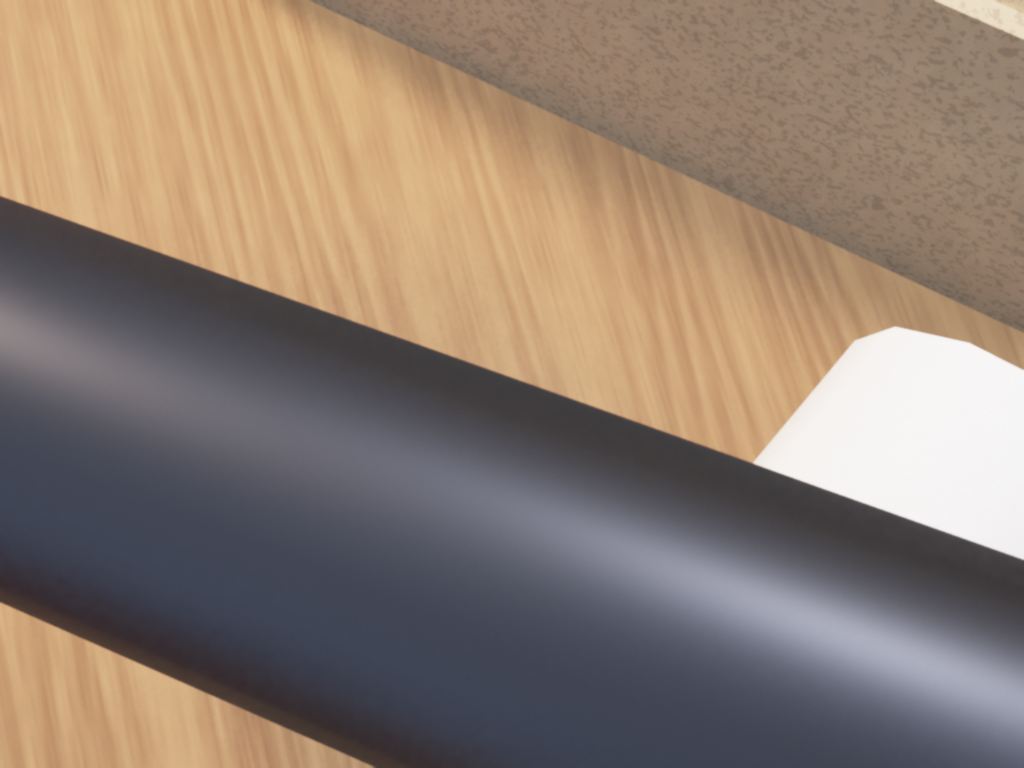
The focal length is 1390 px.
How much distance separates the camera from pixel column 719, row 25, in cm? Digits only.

43.6

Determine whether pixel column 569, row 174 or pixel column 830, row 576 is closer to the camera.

pixel column 830, row 576

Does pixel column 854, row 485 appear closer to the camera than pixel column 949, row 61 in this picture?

yes

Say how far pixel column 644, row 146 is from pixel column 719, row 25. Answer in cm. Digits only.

10.6

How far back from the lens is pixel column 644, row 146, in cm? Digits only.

53.9

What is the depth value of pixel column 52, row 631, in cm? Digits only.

50.0

